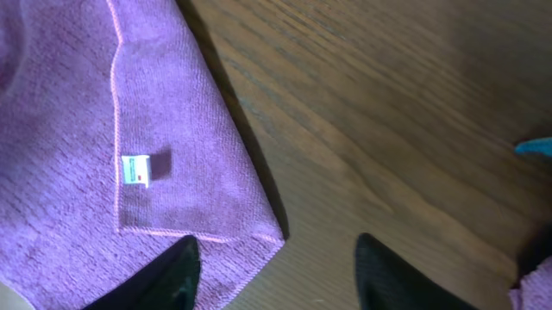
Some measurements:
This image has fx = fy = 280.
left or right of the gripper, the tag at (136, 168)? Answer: Left.
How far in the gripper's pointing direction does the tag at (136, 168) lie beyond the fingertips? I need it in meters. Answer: Roughly 0.116 m.
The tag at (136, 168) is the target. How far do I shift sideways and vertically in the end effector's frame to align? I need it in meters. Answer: 0.105 m left, 0.027 m down.
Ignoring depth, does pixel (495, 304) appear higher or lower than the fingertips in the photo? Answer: Lower.
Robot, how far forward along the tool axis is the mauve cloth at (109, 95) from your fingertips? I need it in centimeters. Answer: Roughly 14.1 cm.
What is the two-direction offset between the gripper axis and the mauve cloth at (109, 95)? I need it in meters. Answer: 0.127 m left, 0.023 m up.
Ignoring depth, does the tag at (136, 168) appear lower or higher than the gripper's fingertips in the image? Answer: Higher.
